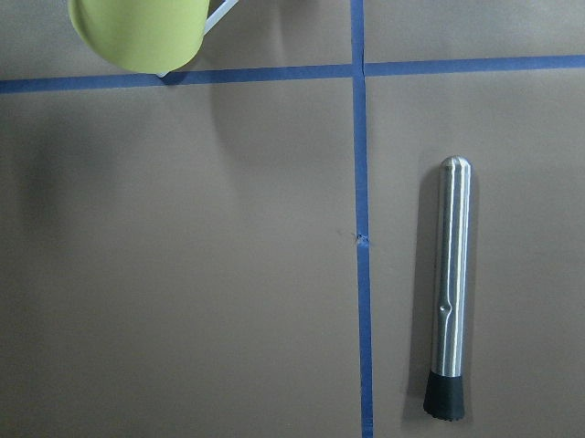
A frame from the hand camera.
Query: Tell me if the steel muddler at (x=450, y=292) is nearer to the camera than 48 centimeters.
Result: Yep.
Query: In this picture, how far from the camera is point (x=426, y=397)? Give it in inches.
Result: 14 inches.
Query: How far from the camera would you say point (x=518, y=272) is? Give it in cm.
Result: 35 centimeters.
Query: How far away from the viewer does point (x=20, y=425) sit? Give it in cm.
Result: 36 centimeters.
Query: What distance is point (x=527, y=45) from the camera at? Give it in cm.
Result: 33 centimeters.
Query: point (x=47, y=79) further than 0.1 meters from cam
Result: Yep.
